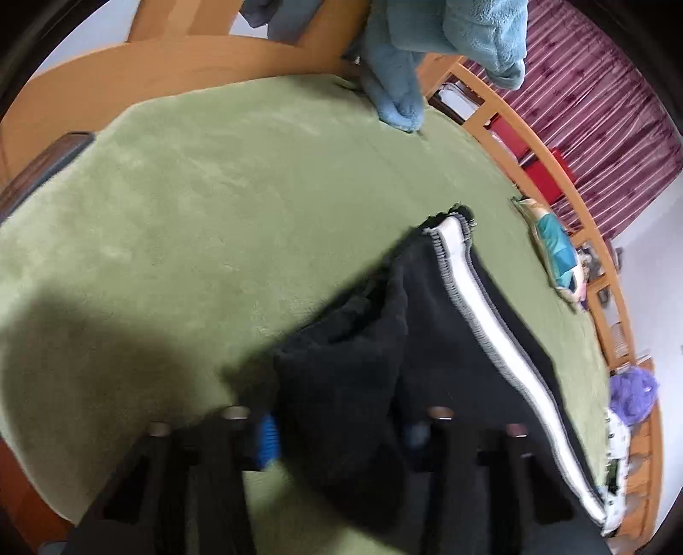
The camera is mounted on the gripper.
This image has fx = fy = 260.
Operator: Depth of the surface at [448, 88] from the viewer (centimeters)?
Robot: 125.8 cm or so.
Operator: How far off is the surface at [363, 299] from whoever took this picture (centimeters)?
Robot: 13.8 cm or so.
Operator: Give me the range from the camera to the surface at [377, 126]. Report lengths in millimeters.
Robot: Depth: 330 mm.
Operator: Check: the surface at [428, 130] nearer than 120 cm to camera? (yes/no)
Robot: Yes
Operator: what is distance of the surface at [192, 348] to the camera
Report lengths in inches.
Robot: Around 3.4 in.
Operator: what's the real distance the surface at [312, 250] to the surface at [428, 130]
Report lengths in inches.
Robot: Somewhere around 23.4 in.
